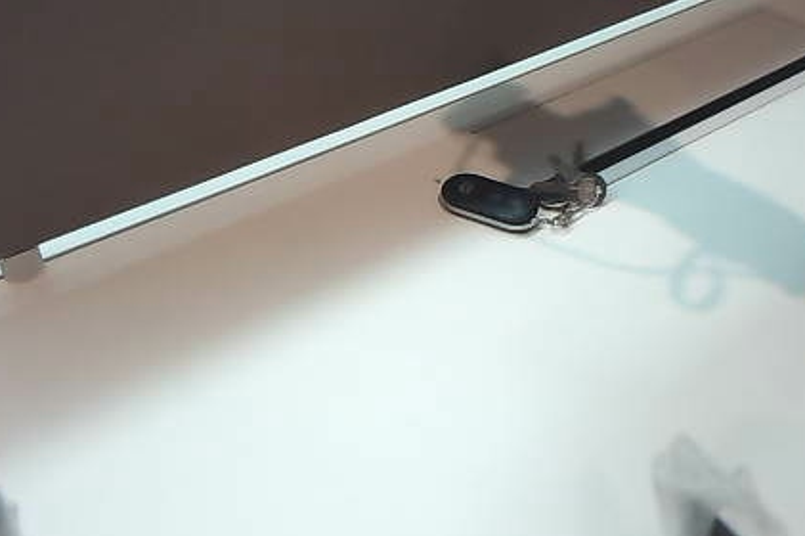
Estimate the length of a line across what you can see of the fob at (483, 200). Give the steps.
Actual size ≈ 6.8 cm
Opposite edges: (443, 189), (537, 215)
Size in the image = √((537 − 443)² + (215 − 189)²) = 98 px
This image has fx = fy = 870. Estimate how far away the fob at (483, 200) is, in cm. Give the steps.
Depth = focal length × actual size ÷ size in the image = 870 × 6.8 ÷ 98 = 60.4 cm
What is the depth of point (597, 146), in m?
0.649
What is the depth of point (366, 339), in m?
0.490
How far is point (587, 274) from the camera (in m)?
0.535
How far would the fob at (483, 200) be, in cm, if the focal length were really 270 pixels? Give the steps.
Depth = focal length × actual size ÷ size in the image = 270 × 6.8 ÷ 98 = 18.7 cm
